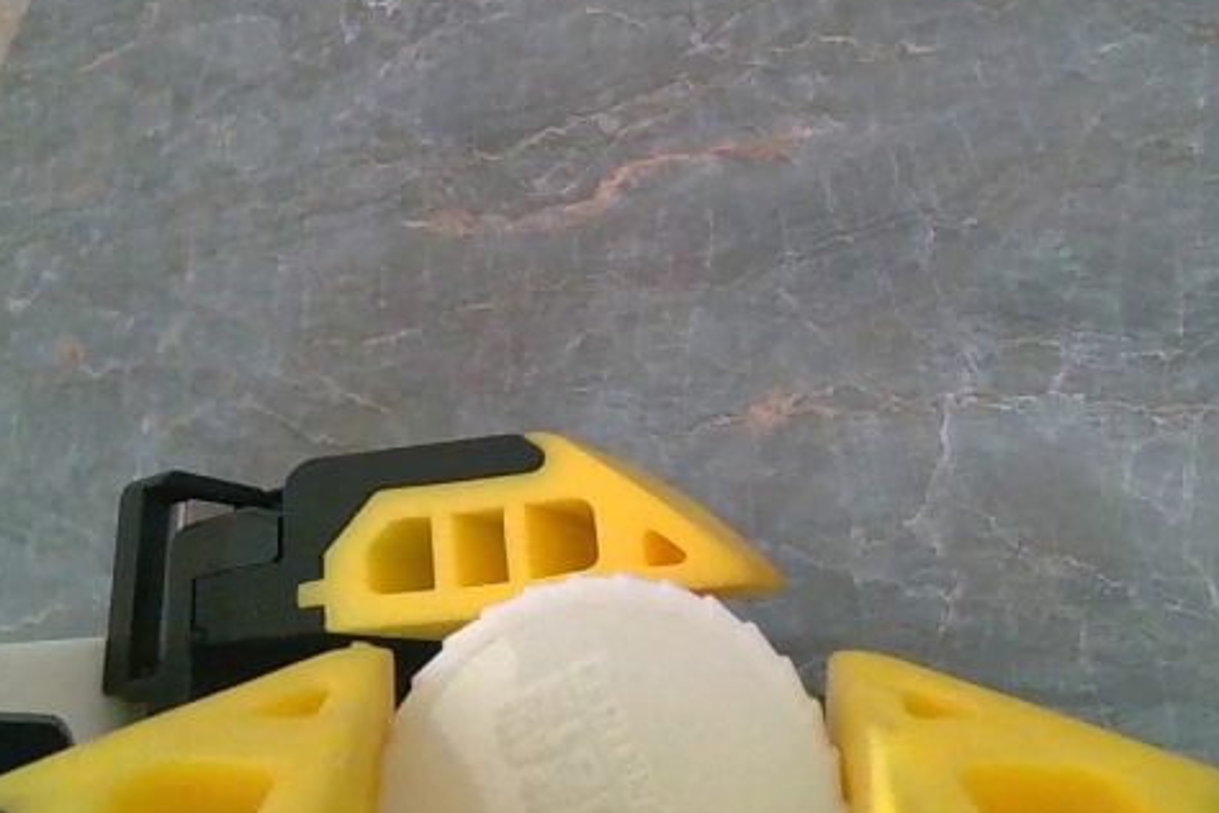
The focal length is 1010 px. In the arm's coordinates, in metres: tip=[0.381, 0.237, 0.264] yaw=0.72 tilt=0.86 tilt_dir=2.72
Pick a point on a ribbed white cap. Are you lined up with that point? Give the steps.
Ribbed white cap: pixel (621, 744)
Spot straight below the gripper: (621, 701)
Gap right in the picture ≈ 0.004 m
Gap up in the picture ≈ -0.003 m
Picture right, in the arm's axes = (cos(yaw), sin(yaw)) = (cos(0.72), sin(0.72)) = (0.752, 0.659)
Picture up, in the arm's axes = (-sin(yaw), cos(yaw)) = (-0.659, 0.752)
Move = gap right × picture right + gap up × picture up = 0.004 × (0.752, 0.659) + (-0.003) × (-0.659, 0.752) = (0.005, 0.000) m
Goal = tip + move = (0.381, 0.237) + (0.005, 0.000) = (0.386, 0.237) m
Distance to move = √(0.005² + 0.000²) = 0.005 m
Lined up (within 0.02 m)? 0.005 < 0.02, so yes
